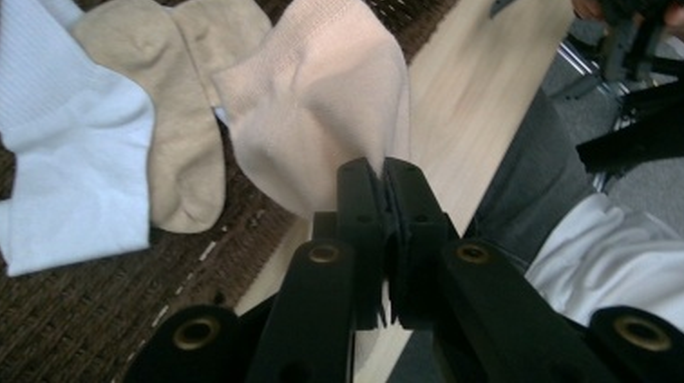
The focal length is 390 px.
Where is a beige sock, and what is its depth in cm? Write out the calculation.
Pixel: (125, 33)
Edges: (113, 0), (207, 227)
Size in pixels = √((207 − 113)² + (227 − 0)²) = 246 px
Real size ≈ 16.5 cm
Depth = focal length × real size ÷ size in pixels = 390 × 16.5 ÷ 246 = 26.2 cm
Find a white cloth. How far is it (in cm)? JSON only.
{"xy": [614, 261], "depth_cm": 40.6}
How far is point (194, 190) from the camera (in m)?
0.283
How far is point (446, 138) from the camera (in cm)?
37.4
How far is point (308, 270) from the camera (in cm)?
6.6
